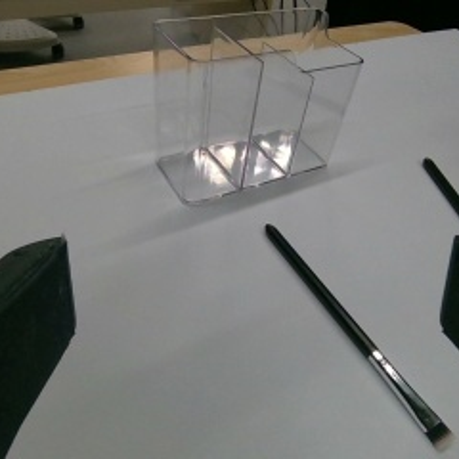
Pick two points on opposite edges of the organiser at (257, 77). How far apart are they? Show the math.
Physical span ≈ 13.2 cm
Edges: (157, 113), (349, 97)
Apparent span = sqrt((349 - 157)^2 + (113 - 97)^2) = 193 px
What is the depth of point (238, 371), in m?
0.202
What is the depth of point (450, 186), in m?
0.319
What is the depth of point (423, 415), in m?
0.192
